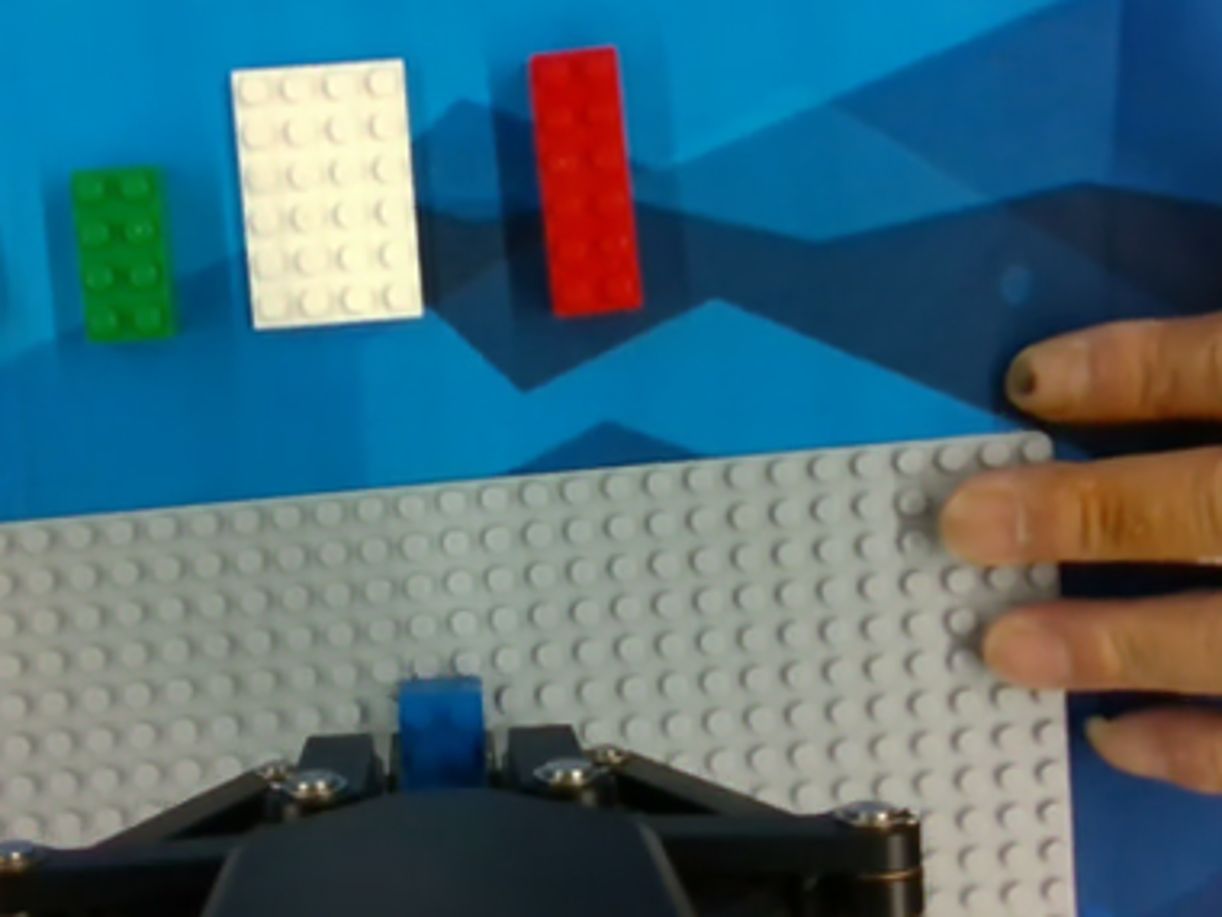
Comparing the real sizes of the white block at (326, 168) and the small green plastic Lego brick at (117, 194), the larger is the white block.
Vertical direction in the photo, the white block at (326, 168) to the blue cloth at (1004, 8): up.
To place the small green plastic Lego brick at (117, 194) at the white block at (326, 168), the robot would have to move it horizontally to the right in the image.
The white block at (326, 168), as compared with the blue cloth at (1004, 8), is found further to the left in the image.
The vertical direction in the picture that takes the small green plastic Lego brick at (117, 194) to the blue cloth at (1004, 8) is up.
